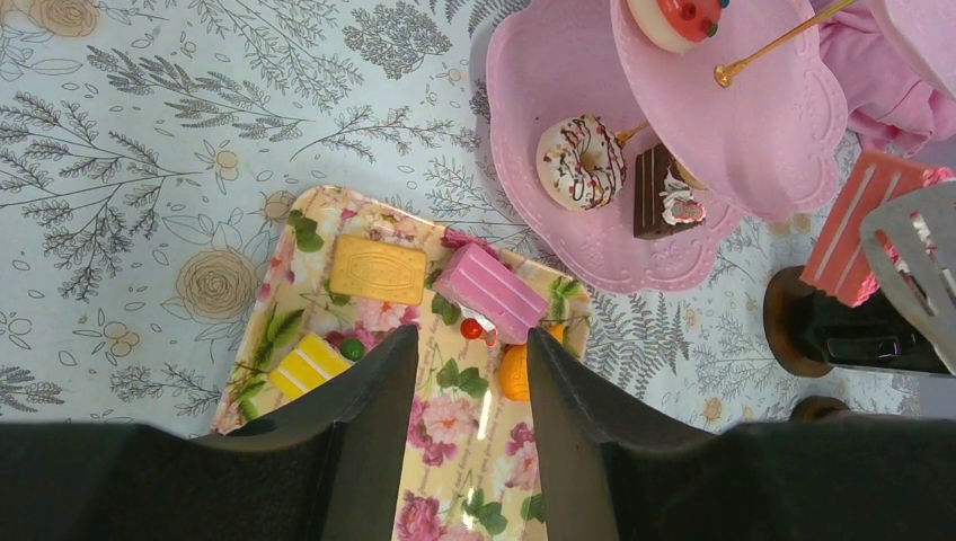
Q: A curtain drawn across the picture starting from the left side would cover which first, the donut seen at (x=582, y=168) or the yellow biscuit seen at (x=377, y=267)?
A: the yellow biscuit
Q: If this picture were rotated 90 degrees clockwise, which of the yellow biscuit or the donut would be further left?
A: the yellow biscuit
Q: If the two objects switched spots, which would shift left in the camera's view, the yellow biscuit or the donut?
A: the donut
